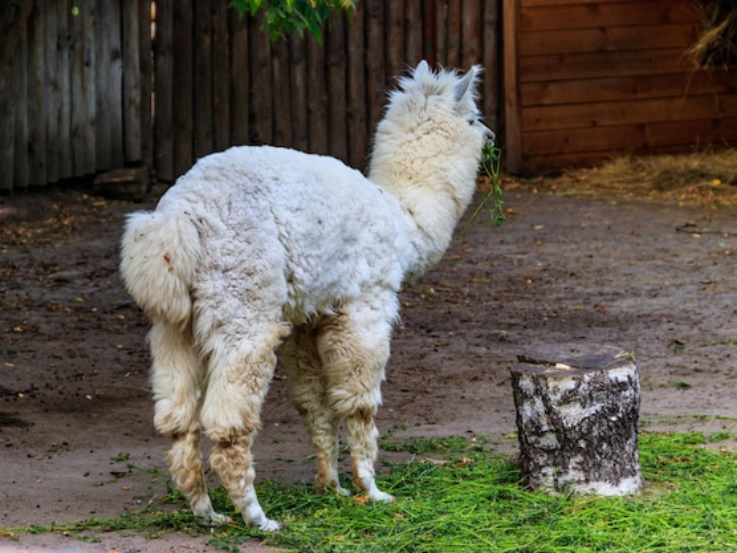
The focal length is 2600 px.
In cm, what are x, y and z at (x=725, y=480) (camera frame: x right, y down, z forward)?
(152, 87, 1109)

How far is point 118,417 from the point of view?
14.3 m

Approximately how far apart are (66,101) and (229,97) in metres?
2.26

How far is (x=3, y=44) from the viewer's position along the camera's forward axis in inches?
848

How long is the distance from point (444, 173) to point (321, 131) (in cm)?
1491

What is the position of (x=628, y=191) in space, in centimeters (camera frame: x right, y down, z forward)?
(271, -88, 2705)

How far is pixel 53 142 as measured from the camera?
25.1 meters

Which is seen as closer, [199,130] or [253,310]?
[253,310]

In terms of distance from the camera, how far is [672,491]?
36.1 ft

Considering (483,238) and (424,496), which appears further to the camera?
(483,238)

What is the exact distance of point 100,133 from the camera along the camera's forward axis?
25750 millimetres

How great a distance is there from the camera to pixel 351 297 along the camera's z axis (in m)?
11.1

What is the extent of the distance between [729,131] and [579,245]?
713cm

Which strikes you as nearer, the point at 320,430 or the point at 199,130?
the point at 320,430

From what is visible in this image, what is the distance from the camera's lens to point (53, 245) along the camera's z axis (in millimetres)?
22547

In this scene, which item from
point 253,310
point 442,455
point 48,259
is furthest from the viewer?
point 48,259

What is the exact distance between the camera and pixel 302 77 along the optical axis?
27156 mm

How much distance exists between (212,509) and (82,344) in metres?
6.58

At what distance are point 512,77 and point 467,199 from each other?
15.4m

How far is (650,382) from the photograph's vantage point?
15211 millimetres

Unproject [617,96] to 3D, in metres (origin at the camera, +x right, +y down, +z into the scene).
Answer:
(2.74, -1.99, 28.67)

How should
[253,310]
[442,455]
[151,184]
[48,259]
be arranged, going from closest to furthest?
[253,310] < [442,455] < [48,259] < [151,184]

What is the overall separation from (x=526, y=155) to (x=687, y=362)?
12.4m
